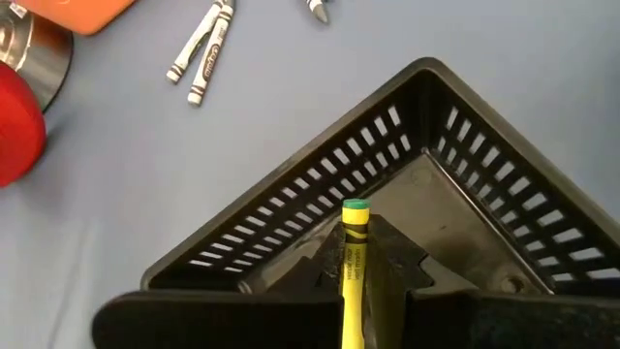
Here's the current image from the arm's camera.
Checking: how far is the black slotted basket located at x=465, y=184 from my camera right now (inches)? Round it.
Estimated at 6 in.

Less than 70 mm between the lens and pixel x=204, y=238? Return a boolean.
false

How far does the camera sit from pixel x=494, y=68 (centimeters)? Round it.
16 cm or so.

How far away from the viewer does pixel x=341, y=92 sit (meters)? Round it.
Roughly 0.19 m.

